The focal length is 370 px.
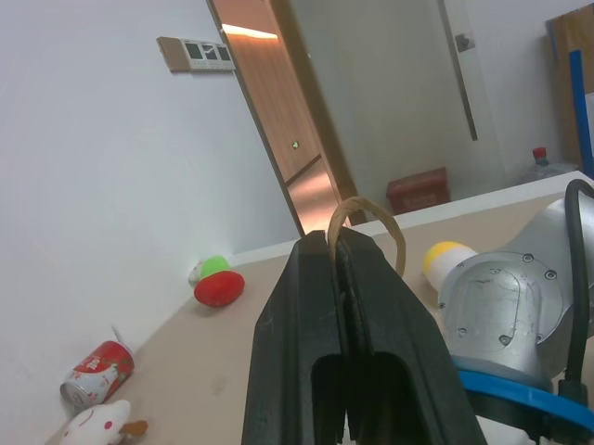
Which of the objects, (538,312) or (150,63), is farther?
(150,63)

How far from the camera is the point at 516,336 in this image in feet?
0.55

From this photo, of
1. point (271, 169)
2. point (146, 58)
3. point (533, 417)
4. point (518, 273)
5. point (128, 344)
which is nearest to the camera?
point (533, 417)

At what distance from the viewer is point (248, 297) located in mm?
701

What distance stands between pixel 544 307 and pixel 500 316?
0.02m

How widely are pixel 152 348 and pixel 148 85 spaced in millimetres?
586

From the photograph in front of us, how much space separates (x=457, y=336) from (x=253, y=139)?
3.626ft

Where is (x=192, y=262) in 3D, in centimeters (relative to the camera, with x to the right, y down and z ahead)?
(-23.6, 8.9, 83.5)

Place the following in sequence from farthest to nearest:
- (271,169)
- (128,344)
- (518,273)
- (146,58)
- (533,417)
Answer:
(271,169), (146,58), (128,344), (518,273), (533,417)

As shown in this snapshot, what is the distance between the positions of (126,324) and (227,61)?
2.660ft

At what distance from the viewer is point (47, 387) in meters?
0.52

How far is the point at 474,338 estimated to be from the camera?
0.17 meters

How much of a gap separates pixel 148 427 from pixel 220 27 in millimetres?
1089

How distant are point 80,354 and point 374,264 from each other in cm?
64.2

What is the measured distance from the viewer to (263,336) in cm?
6.7

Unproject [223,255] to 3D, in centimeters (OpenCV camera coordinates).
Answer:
(-18.5, 8.0, 92.7)

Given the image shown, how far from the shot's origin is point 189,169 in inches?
35.47

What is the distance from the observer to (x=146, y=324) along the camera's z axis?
690 mm

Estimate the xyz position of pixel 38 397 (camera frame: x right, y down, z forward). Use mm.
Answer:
(-359, 243, 505)

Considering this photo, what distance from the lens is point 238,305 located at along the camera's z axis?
0.68m

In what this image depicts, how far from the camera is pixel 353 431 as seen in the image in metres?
0.07

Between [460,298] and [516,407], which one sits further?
[460,298]

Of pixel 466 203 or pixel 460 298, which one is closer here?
pixel 460 298
